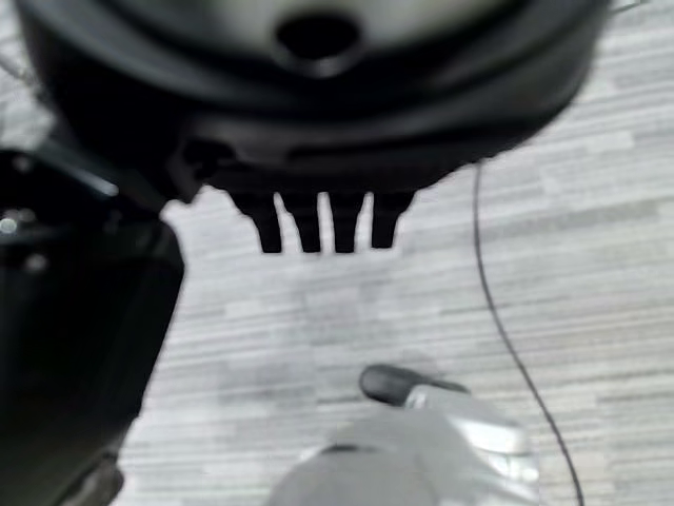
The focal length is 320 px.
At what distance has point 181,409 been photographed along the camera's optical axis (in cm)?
70.1

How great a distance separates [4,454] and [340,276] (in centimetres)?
60.9

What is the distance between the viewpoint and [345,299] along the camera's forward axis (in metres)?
0.653

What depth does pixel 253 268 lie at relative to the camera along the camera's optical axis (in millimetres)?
697

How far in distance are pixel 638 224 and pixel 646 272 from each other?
0.089 meters

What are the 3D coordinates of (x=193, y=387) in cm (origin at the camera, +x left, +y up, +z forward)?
(31.2, -27.1, 70.0)

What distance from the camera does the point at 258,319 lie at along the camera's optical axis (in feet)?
2.227

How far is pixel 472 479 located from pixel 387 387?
1.481 ft

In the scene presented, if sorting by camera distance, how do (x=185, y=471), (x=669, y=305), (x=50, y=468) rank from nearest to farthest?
(x=50, y=468), (x=669, y=305), (x=185, y=471)

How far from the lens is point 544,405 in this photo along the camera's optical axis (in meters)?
0.563

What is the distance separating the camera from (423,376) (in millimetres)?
609

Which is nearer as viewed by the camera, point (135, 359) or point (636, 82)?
point (135, 359)

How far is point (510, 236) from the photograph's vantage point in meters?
0.613

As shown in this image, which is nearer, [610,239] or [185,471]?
[610,239]

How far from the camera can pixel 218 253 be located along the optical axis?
72.2cm

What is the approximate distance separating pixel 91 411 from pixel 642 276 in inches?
30.34

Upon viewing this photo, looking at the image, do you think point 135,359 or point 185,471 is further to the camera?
point 185,471

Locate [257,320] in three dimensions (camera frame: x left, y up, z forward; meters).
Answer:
(0.166, -0.122, 0.679)

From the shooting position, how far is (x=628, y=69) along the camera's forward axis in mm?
614

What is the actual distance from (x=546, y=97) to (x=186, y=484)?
871 millimetres

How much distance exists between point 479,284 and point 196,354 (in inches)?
24.23

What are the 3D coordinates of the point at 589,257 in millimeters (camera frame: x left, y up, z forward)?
(-463, 11, 579)

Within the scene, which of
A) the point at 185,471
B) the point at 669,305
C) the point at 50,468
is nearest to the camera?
the point at 50,468
